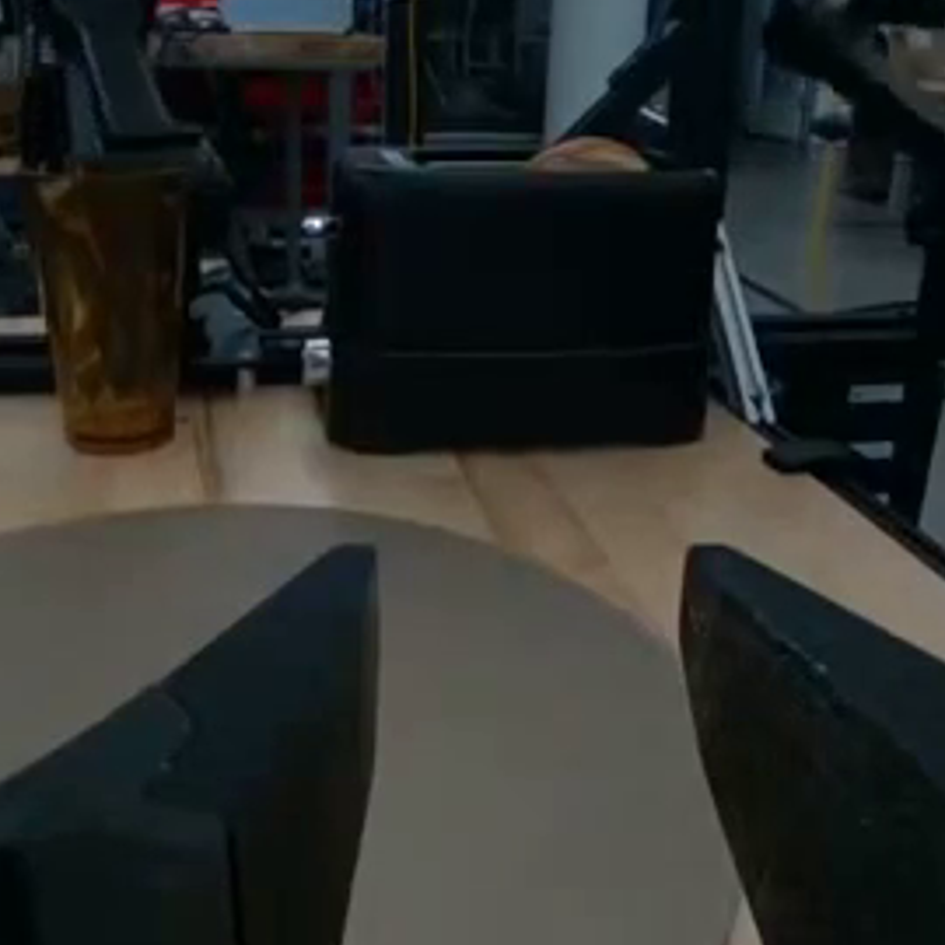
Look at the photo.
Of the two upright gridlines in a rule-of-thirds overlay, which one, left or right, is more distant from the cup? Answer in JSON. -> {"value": "right"}
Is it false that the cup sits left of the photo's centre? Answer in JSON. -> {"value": "no"}
